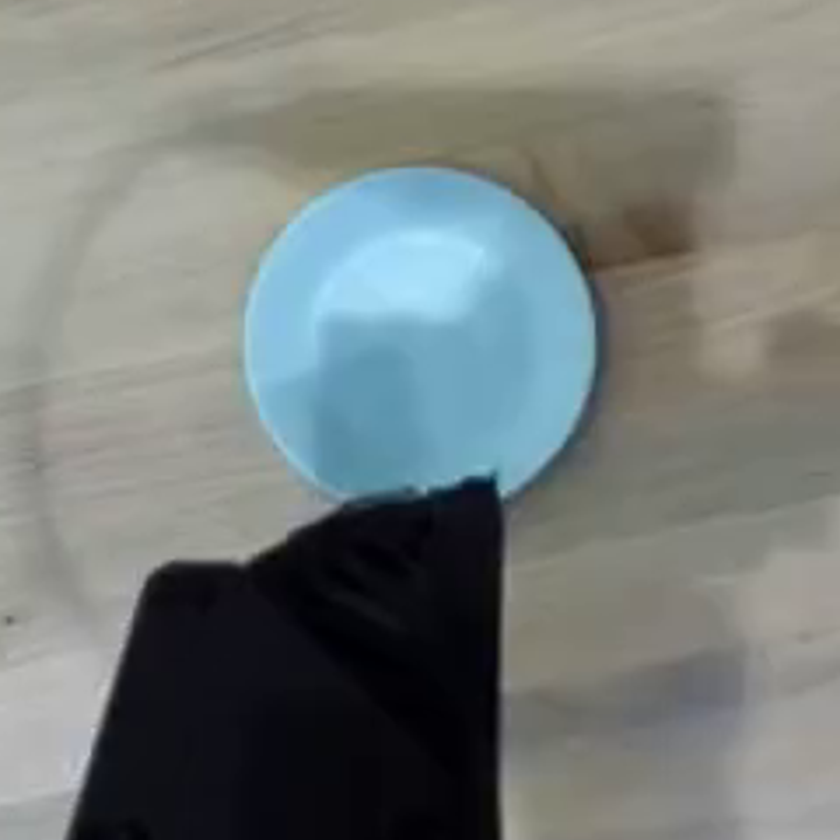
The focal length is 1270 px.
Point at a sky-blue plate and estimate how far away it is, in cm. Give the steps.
Location: (425, 334)
Edge pixels: (242, 337), (595, 329)
Apparent size = sqrt((595 - 242)^2 + (337 - 329)^2) = 353 px
True size: about 11.6 cm
Distance = focal length * true size / apparent size = 1270 * 11.6 / 353 = 41.7 cm
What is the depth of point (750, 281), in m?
0.429
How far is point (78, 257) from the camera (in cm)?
41.6
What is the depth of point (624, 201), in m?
0.423
